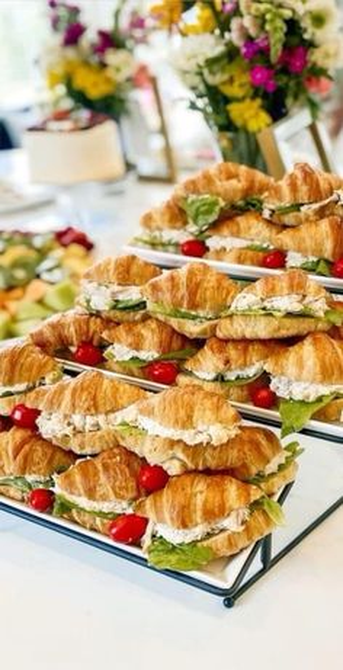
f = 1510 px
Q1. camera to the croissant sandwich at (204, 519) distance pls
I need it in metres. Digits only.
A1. 1.223

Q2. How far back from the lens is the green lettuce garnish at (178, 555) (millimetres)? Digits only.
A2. 1217

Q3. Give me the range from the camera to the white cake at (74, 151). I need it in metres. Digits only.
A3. 2.356

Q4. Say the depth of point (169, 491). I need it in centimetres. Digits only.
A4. 124.2

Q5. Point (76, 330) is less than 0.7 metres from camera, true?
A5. no

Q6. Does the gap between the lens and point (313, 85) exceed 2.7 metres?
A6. no

